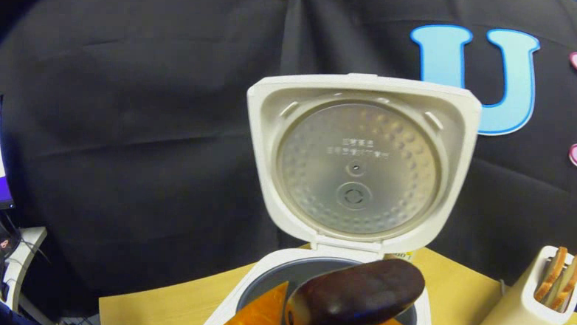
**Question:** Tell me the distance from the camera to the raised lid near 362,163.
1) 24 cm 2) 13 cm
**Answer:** 1)

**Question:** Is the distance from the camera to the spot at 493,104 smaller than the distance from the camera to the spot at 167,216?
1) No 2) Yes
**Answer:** 2)

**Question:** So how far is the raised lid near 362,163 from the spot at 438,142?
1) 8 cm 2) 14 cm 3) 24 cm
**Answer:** 1)

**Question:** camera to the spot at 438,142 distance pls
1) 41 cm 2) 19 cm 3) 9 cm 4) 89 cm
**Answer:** 2)

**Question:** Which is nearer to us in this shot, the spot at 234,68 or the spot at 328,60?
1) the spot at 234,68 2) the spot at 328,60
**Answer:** 2)

